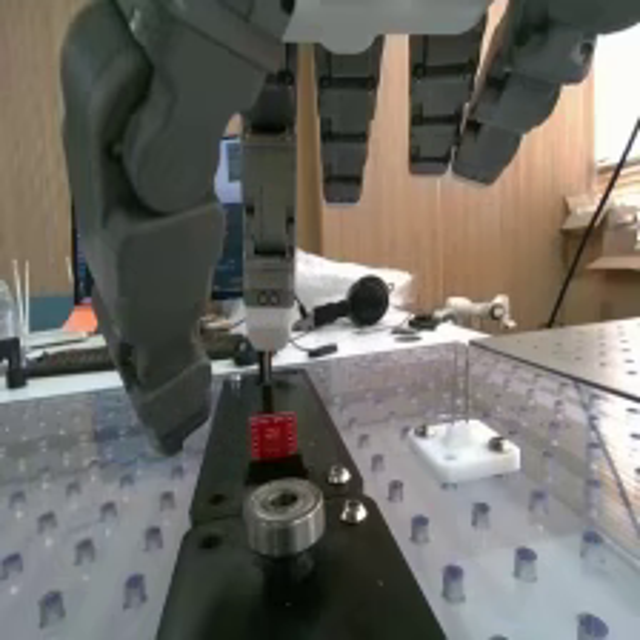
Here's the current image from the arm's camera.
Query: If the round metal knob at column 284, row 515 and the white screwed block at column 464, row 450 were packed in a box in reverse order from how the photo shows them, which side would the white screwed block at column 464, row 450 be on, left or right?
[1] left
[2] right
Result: [1]
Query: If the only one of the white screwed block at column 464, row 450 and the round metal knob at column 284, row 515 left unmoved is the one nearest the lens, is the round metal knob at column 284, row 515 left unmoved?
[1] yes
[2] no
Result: [1]
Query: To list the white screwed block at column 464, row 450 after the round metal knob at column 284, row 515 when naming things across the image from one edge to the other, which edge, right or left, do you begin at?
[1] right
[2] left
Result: [2]
